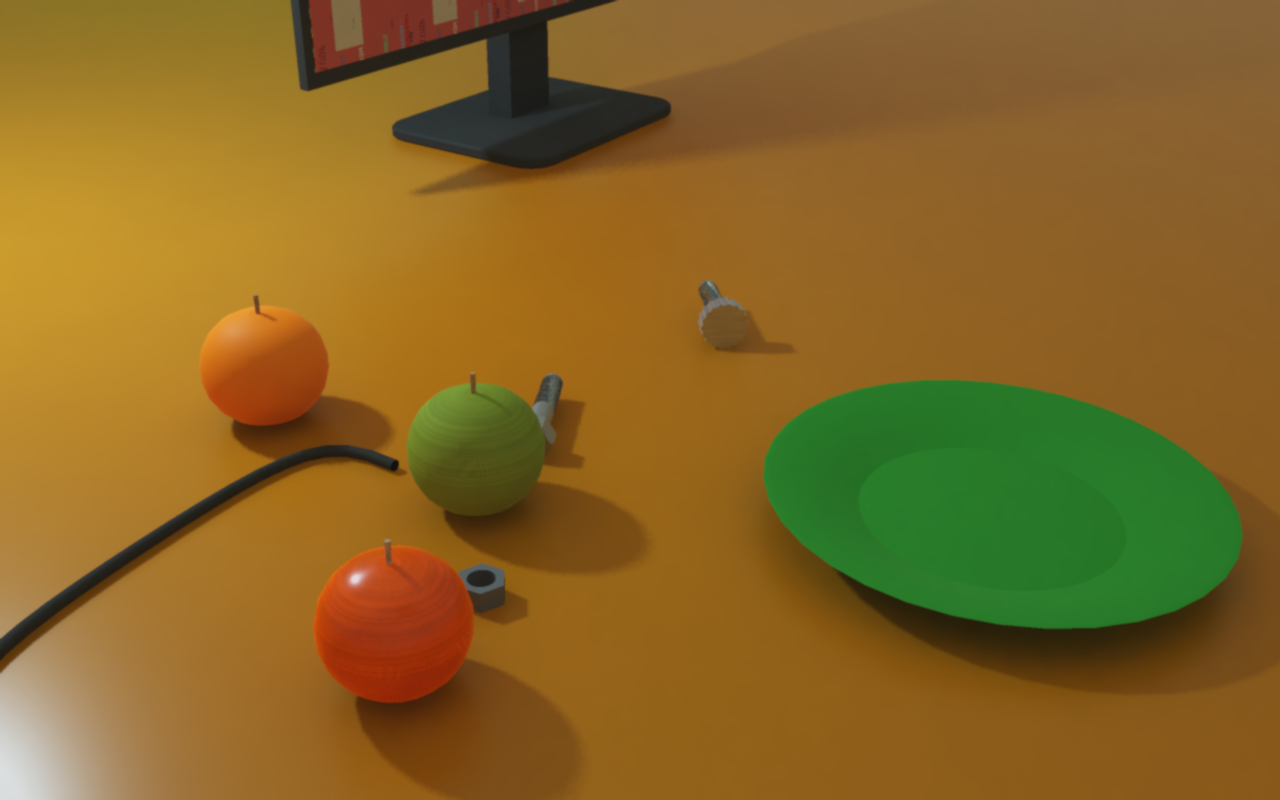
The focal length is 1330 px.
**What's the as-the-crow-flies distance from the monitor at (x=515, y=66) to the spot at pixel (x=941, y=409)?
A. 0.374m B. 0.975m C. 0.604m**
C

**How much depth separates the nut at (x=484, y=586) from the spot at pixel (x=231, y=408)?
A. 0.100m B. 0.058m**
A

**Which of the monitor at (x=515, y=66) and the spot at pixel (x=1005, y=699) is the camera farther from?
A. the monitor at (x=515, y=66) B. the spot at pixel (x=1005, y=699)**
A

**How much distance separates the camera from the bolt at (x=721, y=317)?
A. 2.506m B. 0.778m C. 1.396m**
B

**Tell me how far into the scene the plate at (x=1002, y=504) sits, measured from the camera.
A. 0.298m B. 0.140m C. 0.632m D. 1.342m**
C

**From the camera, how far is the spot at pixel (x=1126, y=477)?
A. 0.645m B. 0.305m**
A

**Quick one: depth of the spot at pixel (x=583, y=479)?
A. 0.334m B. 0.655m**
B

